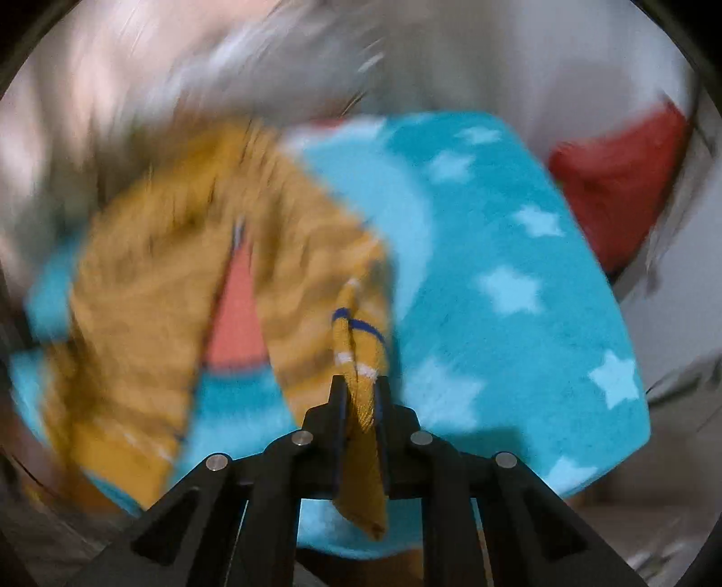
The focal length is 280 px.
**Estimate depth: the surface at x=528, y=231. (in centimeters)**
Roughly 22.1 cm.

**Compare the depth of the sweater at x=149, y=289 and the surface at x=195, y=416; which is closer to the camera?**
The surface at x=195, y=416.

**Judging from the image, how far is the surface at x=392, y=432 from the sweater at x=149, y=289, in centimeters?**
Roughly 31.4 cm.

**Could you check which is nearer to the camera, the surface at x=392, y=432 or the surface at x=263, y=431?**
The surface at x=392, y=432.

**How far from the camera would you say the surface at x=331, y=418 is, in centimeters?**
Roughly 8.8 cm.

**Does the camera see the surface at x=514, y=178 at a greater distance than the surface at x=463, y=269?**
Yes.

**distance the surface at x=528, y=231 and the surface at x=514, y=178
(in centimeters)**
Roughly 8.7 cm.

